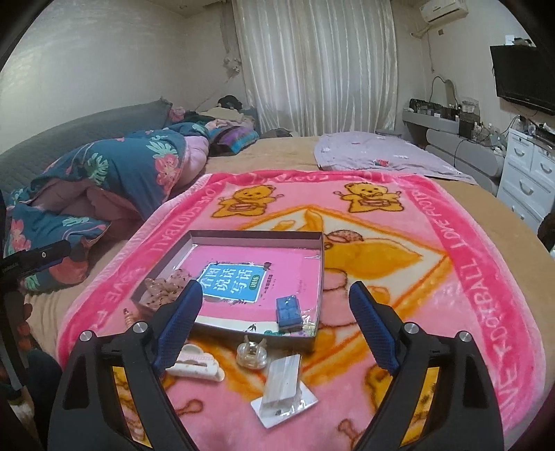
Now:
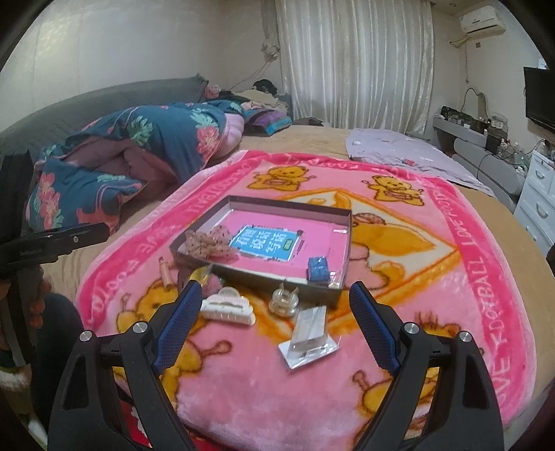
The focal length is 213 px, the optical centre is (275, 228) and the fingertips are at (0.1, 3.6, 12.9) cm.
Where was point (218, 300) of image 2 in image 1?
[182, 358]
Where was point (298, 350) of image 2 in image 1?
[272, 407]
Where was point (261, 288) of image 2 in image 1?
[227, 338]
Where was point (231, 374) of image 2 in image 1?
[207, 433]
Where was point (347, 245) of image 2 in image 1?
[321, 274]
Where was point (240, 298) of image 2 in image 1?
[204, 355]
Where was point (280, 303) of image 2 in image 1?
[245, 359]
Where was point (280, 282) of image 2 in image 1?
[244, 334]
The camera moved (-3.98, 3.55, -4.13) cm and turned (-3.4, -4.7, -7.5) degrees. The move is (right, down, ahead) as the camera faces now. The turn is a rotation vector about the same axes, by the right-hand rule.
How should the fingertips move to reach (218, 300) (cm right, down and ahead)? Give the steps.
Same point in image 1: (182, 358)
Lens distortion: too large to triangulate
Estimated depth ≈ 27.0 cm
Right of the camera ≈ -7.6 cm
Down from the camera ≈ 9.8 cm
Offset = (right, down, depth) − fingertips = (-7.6, 9.8, 27.0) − (0.1, 3.6, 12.9) = (-7.7, 6.2, 14.1) cm
Between the fingers? no
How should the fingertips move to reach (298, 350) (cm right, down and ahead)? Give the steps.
Same point in image 1: (272, 407)
Lens distortion: too large to triangulate
Estimated depth ≈ 21.4 cm
Right of the camera ≈ 2.7 cm
Down from the camera ≈ 14.0 cm
Offset = (right, down, depth) − fingertips = (2.7, 14.0, 21.4) − (0.1, 3.6, 12.9) = (2.6, 10.4, 8.5) cm
Between the fingers? no
